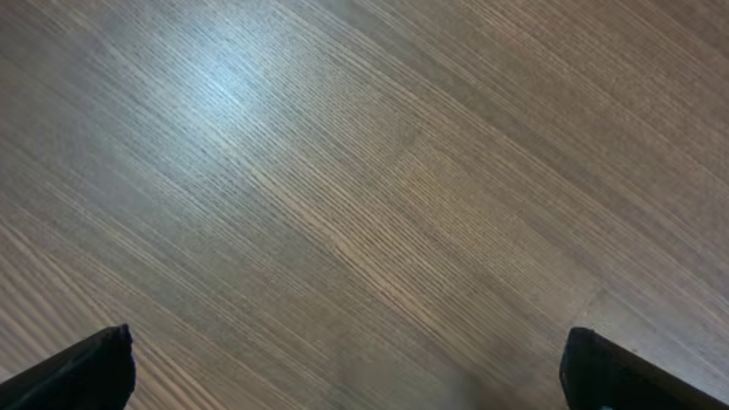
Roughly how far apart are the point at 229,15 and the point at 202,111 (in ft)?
0.23

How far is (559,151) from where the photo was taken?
31.2 centimetres

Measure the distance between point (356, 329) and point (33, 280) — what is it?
0.21m

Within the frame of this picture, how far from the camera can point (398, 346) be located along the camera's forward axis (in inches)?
11.82

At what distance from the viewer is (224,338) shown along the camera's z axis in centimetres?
29.2

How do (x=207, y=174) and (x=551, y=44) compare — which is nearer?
(x=207, y=174)

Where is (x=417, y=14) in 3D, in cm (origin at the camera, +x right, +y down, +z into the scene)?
(3.7, -13.3, 30.8)

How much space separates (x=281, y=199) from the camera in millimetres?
297

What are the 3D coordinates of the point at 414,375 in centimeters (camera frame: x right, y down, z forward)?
(3.3, 11.3, 30.0)

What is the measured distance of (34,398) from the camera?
6.6 cm

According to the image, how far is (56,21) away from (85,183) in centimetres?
11.3

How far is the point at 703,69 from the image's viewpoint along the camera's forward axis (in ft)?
1.05

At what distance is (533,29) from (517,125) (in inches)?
2.77

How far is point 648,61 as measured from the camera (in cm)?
31.9

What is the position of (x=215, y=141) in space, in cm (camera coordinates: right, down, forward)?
(-10.0, -4.2, 29.5)

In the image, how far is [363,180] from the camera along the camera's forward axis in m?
0.30

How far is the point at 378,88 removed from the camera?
30.4 centimetres

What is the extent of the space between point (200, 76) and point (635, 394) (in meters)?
0.30

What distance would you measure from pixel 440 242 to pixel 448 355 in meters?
0.08

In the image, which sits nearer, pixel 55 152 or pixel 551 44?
pixel 55 152
